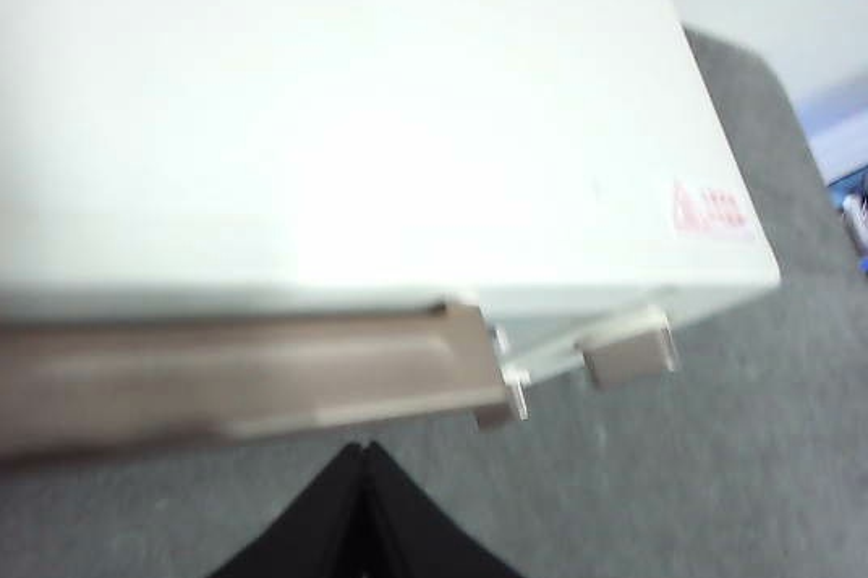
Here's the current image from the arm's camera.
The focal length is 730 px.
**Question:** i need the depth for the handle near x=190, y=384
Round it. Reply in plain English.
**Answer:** Estimated at 14cm.

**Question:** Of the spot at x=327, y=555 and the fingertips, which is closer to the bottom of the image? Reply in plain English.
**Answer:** The spot at x=327, y=555 is closer to the bottom edge than the fingertips.

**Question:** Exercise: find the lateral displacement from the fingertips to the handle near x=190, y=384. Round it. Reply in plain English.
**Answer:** 3cm to the left to line up with the handle near x=190, y=384.

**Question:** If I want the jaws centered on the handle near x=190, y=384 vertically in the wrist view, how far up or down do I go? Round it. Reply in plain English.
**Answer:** Shift 1cm up to line up.

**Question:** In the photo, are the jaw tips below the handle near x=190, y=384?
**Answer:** Yes.

